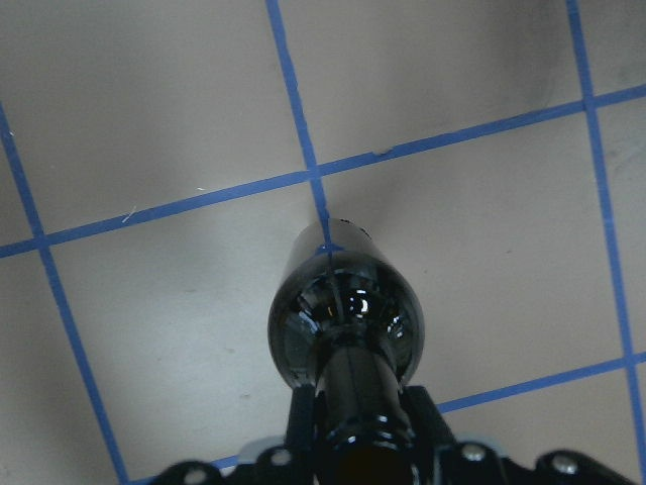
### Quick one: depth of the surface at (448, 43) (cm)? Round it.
38

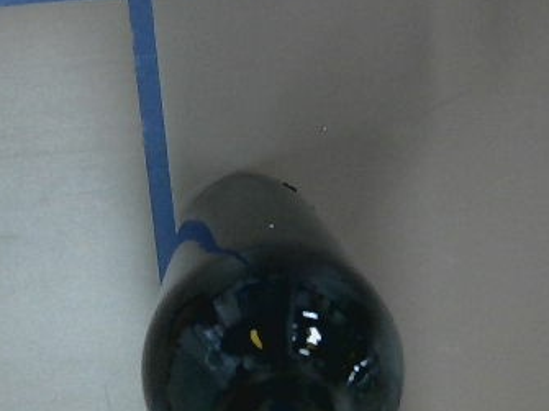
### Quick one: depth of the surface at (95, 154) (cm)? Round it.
34

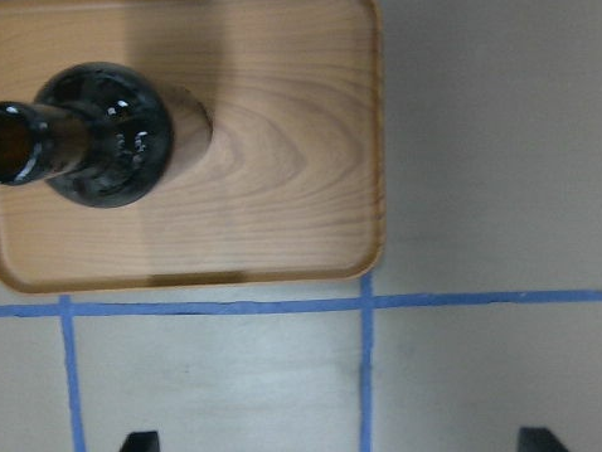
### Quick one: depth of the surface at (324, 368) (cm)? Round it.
48

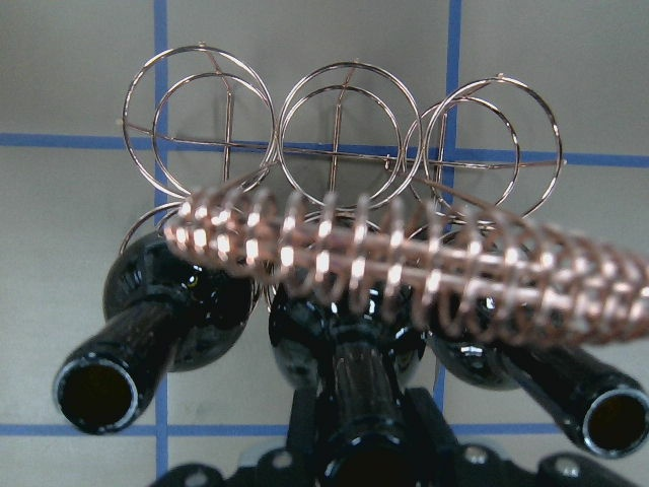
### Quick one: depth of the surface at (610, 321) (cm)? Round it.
11

